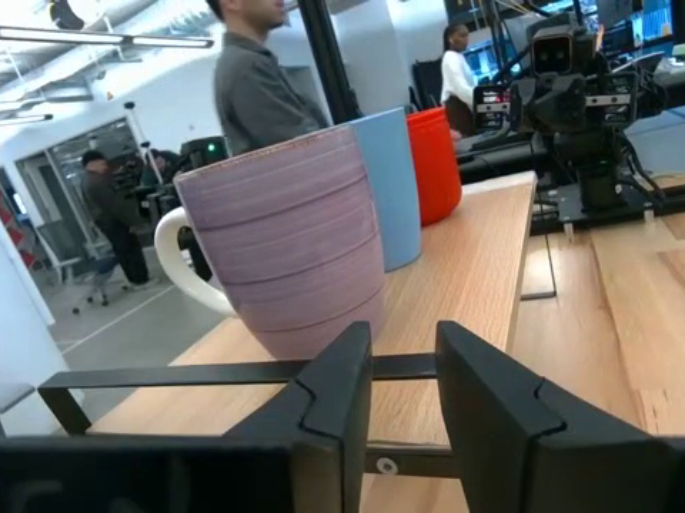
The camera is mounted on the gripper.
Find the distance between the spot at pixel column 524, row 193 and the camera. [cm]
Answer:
It's roughly 40.7 centimeters from the lens.
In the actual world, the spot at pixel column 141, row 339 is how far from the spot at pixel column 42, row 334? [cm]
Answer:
My estimate is 61.7 centimeters.
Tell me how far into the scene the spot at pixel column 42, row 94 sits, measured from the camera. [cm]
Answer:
It's 465.2 centimeters away.
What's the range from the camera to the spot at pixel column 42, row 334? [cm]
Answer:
Close to 280.9 centimeters.
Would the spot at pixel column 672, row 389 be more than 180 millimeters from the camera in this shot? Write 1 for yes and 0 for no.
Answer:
1
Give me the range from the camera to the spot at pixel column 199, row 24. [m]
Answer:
Approximately 4.646 meters.
